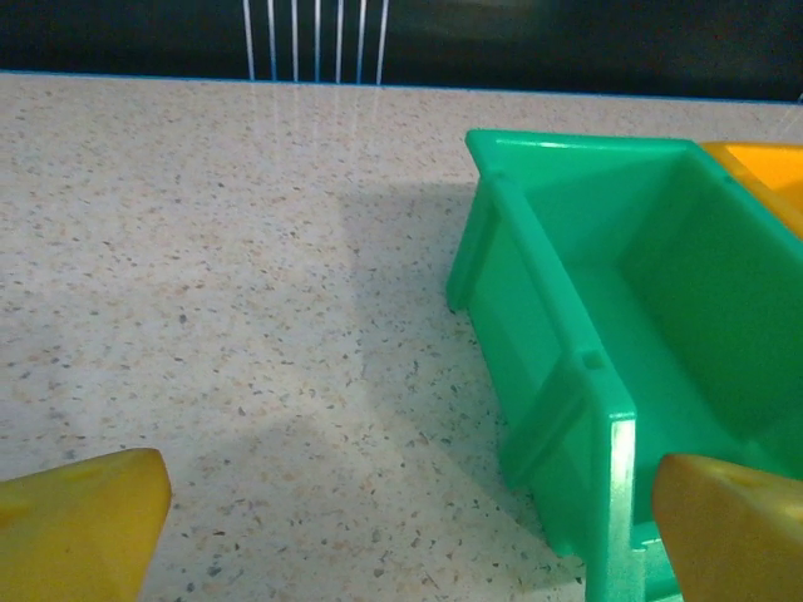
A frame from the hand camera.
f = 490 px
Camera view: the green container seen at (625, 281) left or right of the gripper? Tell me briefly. I'd say right.
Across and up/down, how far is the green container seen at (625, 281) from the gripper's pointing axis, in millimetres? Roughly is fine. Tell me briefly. Move 123 millimetres to the right and 44 millimetres down.
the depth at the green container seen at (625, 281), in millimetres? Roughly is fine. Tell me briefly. Looks like 277 millimetres.
